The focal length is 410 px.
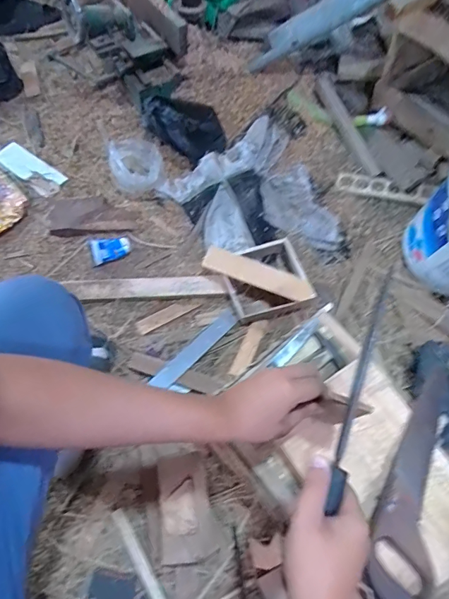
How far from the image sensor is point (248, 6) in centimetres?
135.0

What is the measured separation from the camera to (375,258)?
1.076m

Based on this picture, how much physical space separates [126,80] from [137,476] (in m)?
1.031

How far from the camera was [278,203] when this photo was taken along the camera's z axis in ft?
3.500

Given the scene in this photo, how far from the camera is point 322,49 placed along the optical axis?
1.413 meters

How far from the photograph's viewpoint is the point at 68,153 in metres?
1.179

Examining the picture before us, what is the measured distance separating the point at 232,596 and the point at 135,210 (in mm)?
878

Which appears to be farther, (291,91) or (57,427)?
(291,91)

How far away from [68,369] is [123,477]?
50.3 centimetres

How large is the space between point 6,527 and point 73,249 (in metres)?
0.742

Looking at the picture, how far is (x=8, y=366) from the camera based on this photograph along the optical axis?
0.344 metres

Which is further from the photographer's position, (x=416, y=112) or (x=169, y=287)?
(x=416, y=112)

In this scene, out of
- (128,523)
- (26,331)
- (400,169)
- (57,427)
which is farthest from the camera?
(400,169)

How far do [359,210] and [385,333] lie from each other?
0.374 metres

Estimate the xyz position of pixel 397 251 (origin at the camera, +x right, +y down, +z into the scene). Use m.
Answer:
(0.466, -0.128, 1.094)

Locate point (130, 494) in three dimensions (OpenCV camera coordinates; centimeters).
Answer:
(-17.8, 37.0, 77.5)

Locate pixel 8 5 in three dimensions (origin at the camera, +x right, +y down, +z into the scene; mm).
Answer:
(-776, -1059, 1467)

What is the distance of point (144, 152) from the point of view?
1.127m

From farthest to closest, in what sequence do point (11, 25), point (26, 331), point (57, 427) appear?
point (11, 25) > point (26, 331) > point (57, 427)

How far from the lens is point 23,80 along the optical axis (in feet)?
4.388

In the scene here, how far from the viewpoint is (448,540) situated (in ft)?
1.789

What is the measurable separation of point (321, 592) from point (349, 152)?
1154 millimetres

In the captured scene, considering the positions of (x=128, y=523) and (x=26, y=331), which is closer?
(x=26, y=331)
